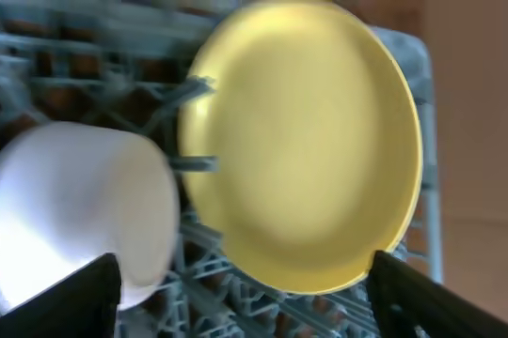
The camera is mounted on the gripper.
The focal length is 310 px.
Question: Estimate depth: the white-pinkish bowl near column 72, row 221. In mm, please.
Answer: 142

Question: Gripper needs to go left or right to reach the white-pinkish bowl?
Answer: left

Question: whats the distance gripper tips -> the yellow plate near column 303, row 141
In mm, please.
Answer: 152

